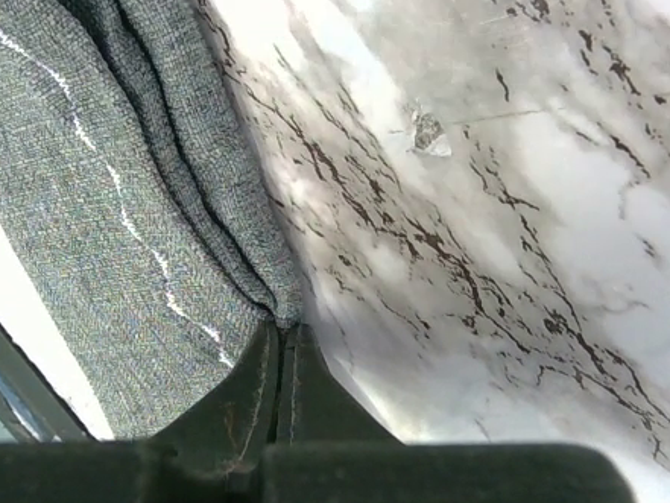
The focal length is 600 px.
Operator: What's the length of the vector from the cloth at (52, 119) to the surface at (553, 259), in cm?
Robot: Roughly 11.2 cm.
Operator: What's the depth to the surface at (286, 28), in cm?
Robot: Roughly 10.9 cm.
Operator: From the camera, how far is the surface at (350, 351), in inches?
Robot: Roughly 5.8 in.
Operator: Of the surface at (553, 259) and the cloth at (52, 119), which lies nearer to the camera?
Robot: The surface at (553, 259).
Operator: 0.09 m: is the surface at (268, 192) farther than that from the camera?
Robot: Yes.
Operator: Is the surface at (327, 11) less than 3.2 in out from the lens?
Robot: No.
